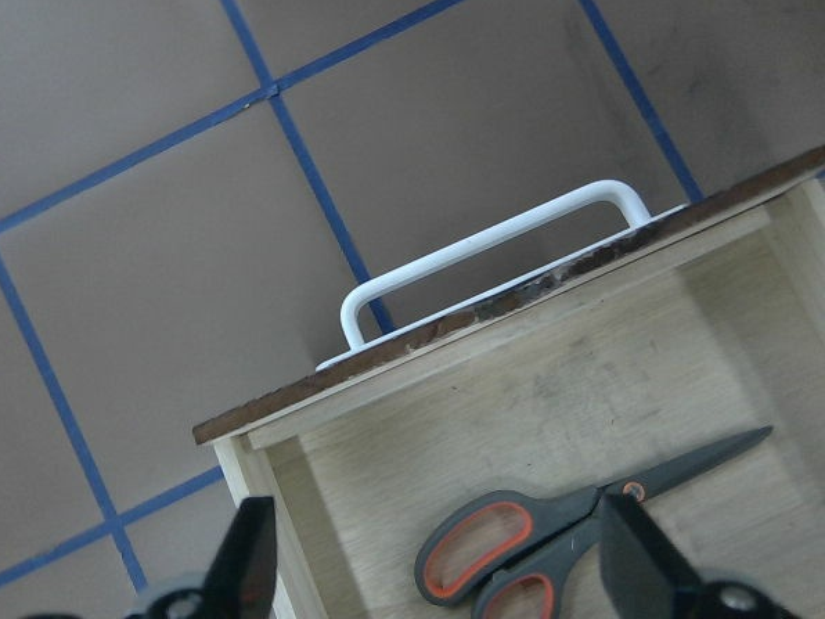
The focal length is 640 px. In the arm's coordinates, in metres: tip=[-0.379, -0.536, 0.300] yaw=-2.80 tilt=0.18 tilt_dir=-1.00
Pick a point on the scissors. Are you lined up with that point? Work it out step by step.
Scissors: at (510, 542)
Going straight down, the gripper lands at: (423, 417)
Gap right in the picture ≈ 0.043 m
Gap up in the picture ≈ -0.062 m
Picture right, in the arm's axes = (cos(yaw), sin(yaw)) = (cos(-2.80), sin(-2.80)) = (-0.942, -0.335)
Picture up, in the arm's axes = (-sin(yaw), cos(yaw)) = (0.335, -0.942)
Move = gap right × picture right + gap up × picture up = 0.043 × (-0.942, -0.335) + (-0.062) × (0.335, -0.942) = (-0.061, 0.044) m
New position = tip + move = (-0.379, -0.536) + (-0.061, 0.044) = (-0.440, -0.492) m
Length of the move = √((-0.061)² + 0.044²) = 0.075 m
Lined up (within 0.02 m)? 0.075 ≥ 0.02, so no
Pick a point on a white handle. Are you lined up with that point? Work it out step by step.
White handle: at (618, 193)
Going straight down, the gripper lands at: (423, 417)
Gap right in the picture ≈ 0.100 m
Gap up in the picture ≈ 0.117 m
Picture right, in the arm's axes = (cos(yaw), sin(yaw)) = (cos(-2.80), sin(-2.80)) = (-0.942, -0.335)
Picture up, in the arm's axes = (-sin(yaw), cos(yaw)) = (0.335, -0.942)
Move = gap right × picture right + gap up × picture up = 0.100 × (-0.942, -0.335) + 0.117 × (0.335, -0.942) = (-0.055, -0.144) m
New position = tip + move = (-0.379, -0.536) + (-0.055, -0.144) = (-0.434, -0.680) m
Length of the move = √((-0.055)² + (-0.144)²) = 0.154 m
Lined up (within 0.02 m)? 0.154 ≥ 0.02, so no
